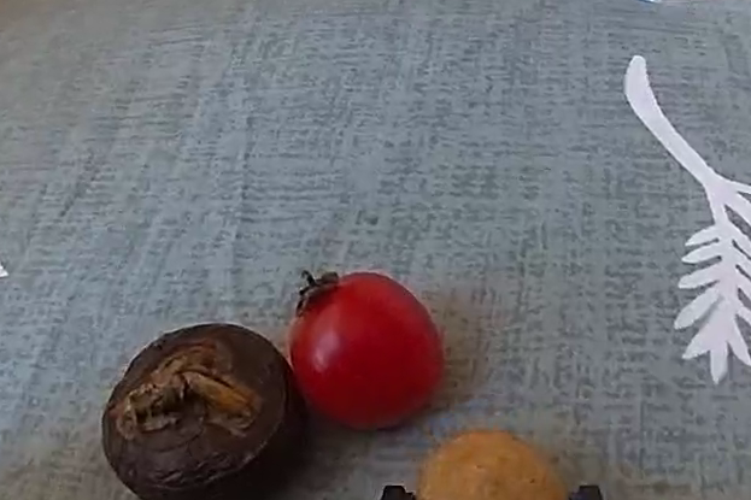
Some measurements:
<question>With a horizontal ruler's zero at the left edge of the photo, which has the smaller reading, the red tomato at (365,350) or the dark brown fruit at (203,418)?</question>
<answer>the dark brown fruit</answer>
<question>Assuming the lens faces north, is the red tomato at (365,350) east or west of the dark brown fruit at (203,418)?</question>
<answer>east</answer>
